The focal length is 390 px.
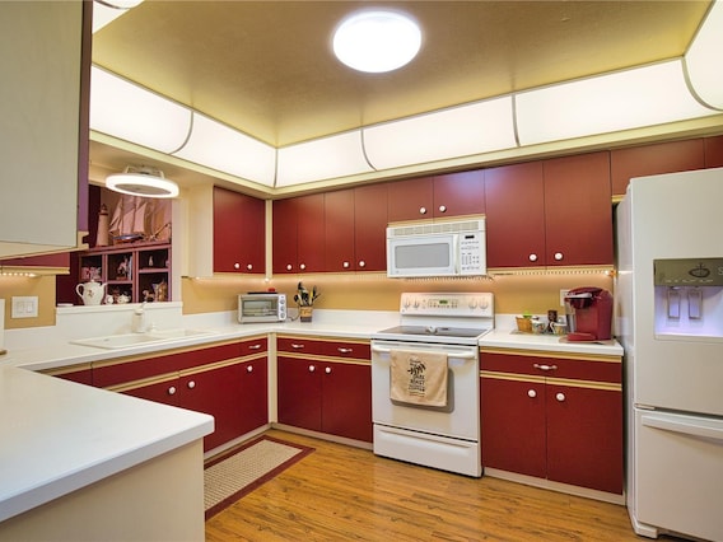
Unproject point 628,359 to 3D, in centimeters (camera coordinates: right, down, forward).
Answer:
(145, 48, 213)

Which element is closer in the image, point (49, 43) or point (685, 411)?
point (49, 43)

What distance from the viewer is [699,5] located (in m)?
1.64

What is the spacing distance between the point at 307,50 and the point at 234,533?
2449 mm

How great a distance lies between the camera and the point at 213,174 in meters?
2.97

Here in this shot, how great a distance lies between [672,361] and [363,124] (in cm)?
234

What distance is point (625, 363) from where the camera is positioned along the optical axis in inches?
85.6

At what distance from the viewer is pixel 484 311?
296cm

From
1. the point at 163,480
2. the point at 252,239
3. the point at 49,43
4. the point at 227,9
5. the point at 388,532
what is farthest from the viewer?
the point at 252,239

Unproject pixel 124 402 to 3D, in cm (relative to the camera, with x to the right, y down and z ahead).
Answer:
(-68, 37, 109)

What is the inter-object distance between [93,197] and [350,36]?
420 cm

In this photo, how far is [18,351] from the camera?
2.08 m

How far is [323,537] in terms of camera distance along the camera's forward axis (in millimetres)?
1916

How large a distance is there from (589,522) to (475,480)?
0.62 meters

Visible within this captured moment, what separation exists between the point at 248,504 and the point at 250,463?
1.60ft

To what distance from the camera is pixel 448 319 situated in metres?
3.12

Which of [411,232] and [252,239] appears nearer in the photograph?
[411,232]

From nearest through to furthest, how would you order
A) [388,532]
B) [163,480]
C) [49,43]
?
[49,43], [163,480], [388,532]

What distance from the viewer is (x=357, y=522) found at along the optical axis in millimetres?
2033

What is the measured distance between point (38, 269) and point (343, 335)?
1919mm

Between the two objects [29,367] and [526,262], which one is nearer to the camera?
[29,367]

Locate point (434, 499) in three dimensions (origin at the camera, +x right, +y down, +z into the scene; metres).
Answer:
(0.42, 1.32, 2.23)

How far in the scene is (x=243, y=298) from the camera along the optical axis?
3474 mm
